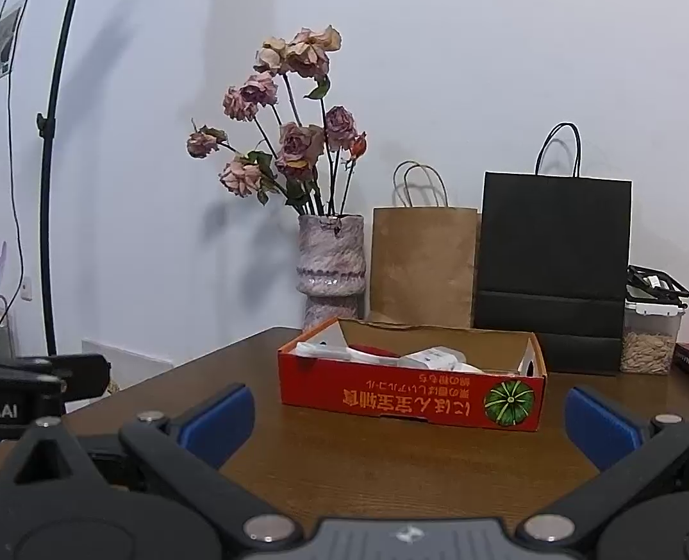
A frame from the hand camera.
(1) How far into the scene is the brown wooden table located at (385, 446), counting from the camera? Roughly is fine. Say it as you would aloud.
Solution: Forty-nine centimetres.
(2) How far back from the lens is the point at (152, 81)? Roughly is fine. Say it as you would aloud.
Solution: One hundred fifteen centimetres.
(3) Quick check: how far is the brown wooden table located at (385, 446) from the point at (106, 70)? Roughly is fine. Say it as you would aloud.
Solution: One hundred thirty-four centimetres.
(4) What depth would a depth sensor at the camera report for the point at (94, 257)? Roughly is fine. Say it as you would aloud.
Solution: One hundred thirty centimetres.
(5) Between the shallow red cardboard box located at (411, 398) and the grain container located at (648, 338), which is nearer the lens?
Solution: The shallow red cardboard box.
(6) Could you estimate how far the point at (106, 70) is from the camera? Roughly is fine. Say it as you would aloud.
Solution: One hundred twenty-three centimetres.
